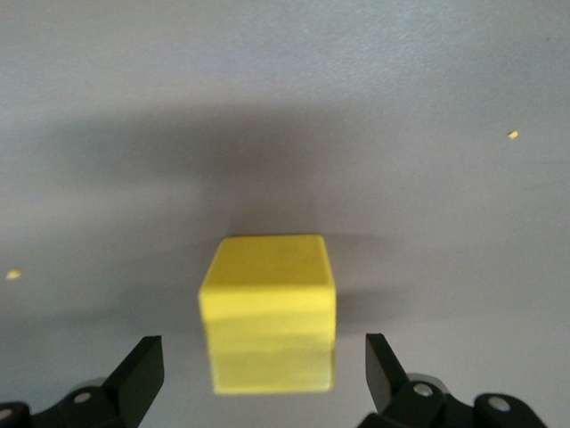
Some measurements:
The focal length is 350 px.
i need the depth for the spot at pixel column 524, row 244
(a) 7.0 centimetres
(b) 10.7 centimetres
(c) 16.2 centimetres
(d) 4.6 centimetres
(c) 16.2 centimetres
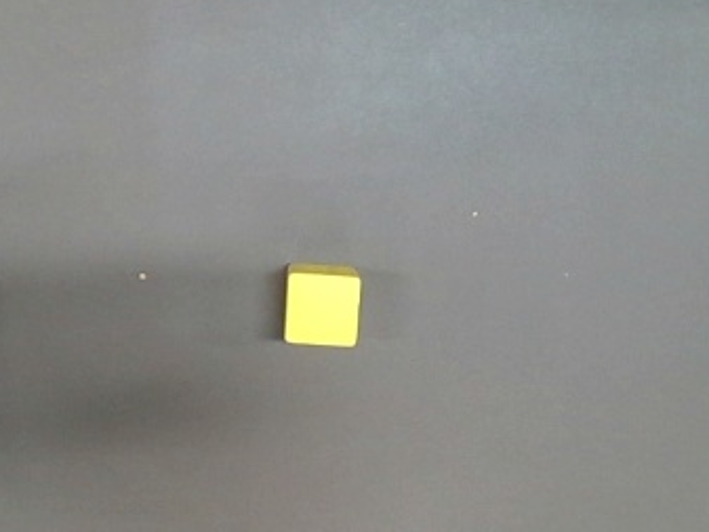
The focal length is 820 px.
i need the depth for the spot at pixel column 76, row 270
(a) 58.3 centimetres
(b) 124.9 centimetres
(a) 58.3 centimetres
